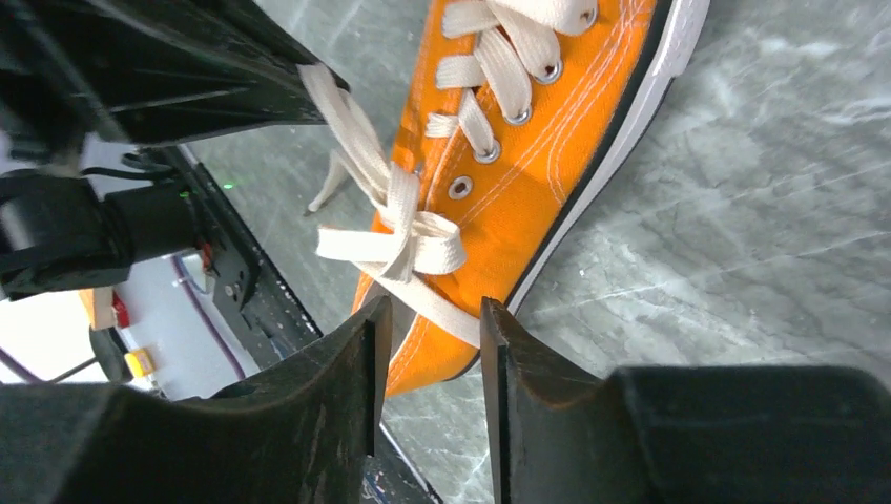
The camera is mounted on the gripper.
**Question:** fingertips to the orange shoe, forward component along the tool axis only? Tell me briefly.
**Answer:** Still 50 millimeters.

**Question:** Which side of the fingers is the orange shoe on, and how far over? Tell me briefly.
**Answer:** About 34 millimeters to the right, I think.

